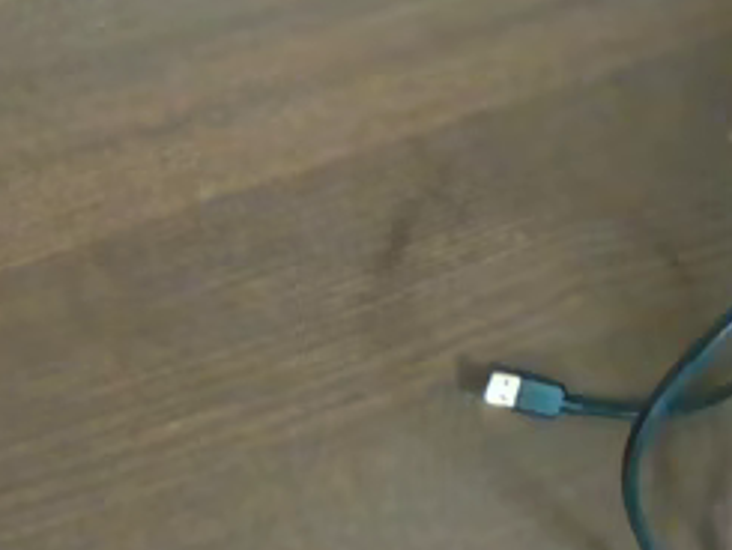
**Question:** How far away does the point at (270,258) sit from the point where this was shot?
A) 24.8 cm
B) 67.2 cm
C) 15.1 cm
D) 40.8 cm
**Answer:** D

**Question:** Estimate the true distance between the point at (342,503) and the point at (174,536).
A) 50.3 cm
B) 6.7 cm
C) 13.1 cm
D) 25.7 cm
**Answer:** B

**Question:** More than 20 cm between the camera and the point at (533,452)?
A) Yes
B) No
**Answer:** A

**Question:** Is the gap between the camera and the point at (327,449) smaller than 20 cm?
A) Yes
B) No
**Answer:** B

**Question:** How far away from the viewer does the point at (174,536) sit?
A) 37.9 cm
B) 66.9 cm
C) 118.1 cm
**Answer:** A

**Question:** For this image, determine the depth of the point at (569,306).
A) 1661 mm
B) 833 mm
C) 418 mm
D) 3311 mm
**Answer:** C

